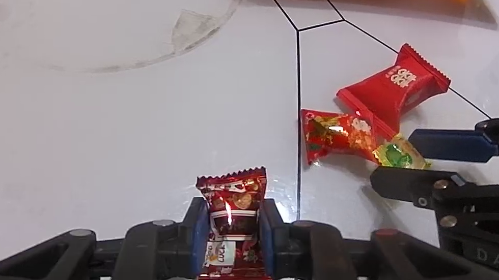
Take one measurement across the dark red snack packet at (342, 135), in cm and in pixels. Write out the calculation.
Real span ≈ 4.1 cm
Opposite edges: (304, 137), (373, 134)
Apparent span = sqrt((373 - 304)^2 + (137 - 134)^2) = 69 px
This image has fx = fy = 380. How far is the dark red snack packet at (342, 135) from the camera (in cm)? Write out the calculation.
Depth = focal length * real span / apparent span = 380 * 4.1 / 69 = 22.6 cm
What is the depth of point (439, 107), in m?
0.255
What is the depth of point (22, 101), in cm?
21.2
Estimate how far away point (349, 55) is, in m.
0.268
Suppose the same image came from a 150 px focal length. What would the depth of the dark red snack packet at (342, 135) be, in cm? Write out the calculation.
Depth = focal length * real span / apparent span = 150 * 4.1 / 69 = 8.9 cm
